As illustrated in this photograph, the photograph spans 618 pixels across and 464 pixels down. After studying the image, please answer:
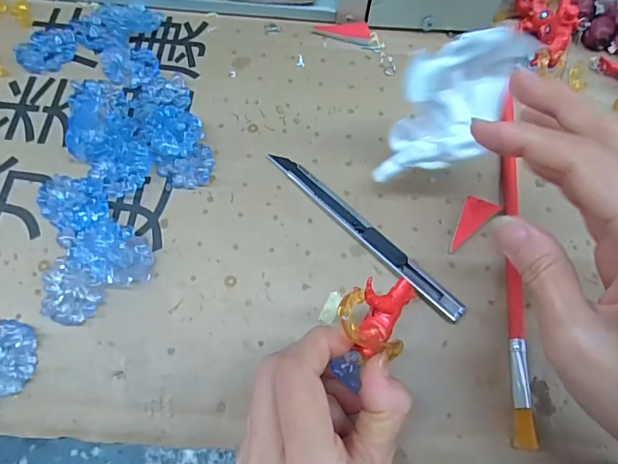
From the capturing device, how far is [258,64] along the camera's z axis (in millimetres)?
303

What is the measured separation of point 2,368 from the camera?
0.705ft

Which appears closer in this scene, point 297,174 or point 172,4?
point 297,174

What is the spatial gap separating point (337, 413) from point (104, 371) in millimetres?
114

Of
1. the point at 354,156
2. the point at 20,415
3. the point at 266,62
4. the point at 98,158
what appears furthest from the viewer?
the point at 266,62

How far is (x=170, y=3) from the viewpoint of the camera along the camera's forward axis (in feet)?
1.02

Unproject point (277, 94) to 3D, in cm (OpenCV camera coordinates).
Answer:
(-2.1, -8.9, 29.4)

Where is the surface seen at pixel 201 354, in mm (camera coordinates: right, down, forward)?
(-53, 61, 225)

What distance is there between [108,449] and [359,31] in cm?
29.3

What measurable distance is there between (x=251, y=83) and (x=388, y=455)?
23.0 centimetres

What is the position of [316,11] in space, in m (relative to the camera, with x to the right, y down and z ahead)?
(0.005, -0.153, 0.314)

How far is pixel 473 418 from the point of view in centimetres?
22.1

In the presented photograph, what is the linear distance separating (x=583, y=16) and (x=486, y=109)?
6.88 inches

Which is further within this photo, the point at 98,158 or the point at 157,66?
the point at 157,66

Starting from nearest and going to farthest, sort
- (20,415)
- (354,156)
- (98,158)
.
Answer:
1. (20,415)
2. (98,158)
3. (354,156)

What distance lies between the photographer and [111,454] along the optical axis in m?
0.21

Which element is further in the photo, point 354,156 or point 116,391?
point 354,156

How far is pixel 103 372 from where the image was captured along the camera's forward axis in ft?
0.72

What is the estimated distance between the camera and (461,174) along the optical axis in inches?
10.83

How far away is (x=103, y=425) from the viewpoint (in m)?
0.21

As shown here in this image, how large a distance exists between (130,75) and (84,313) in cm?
15.5

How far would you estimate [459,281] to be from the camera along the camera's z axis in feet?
0.81

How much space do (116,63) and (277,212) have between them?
0.492 feet
